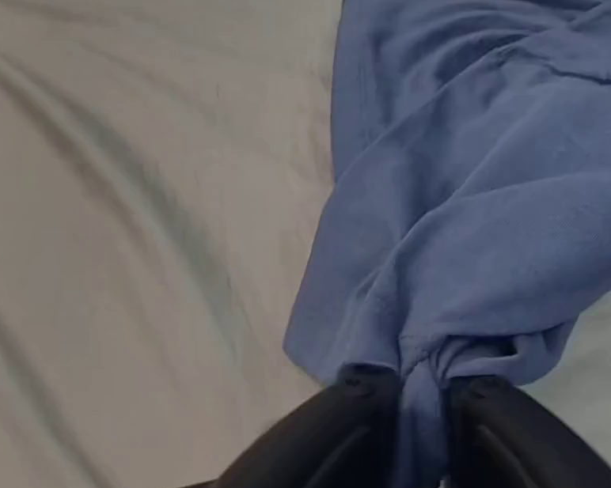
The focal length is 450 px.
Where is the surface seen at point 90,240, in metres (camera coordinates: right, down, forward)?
(-0.110, 0.002, 0.218)

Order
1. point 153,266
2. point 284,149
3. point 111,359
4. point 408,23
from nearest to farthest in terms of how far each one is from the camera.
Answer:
point 111,359 < point 153,266 < point 284,149 < point 408,23

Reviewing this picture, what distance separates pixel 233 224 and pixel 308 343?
0.076 m

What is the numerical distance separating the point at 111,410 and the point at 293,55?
244mm

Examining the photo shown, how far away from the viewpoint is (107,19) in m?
0.388

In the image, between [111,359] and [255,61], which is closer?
[111,359]

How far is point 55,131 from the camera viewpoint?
0.919 feet

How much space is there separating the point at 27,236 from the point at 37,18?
0.364 m

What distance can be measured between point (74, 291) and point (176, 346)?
0.209 feet

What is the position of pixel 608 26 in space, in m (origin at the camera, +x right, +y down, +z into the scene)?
(0.201, -0.145, 0.229)

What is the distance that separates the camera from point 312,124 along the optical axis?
248 millimetres

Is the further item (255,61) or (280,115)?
(255,61)

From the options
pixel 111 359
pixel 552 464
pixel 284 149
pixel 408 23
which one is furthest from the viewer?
pixel 408 23

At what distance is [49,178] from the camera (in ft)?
0.827

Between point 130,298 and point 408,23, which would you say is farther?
point 408,23

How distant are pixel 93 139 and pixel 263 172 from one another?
124 millimetres

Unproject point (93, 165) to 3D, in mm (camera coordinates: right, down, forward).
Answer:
(-128, -41, 253)

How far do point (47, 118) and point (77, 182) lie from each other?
0.091 meters

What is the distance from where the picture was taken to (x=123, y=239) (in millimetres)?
215

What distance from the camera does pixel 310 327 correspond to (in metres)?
0.162

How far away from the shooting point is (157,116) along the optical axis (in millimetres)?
273

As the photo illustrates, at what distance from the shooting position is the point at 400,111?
21.1 cm

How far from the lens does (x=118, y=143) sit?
10.28 inches
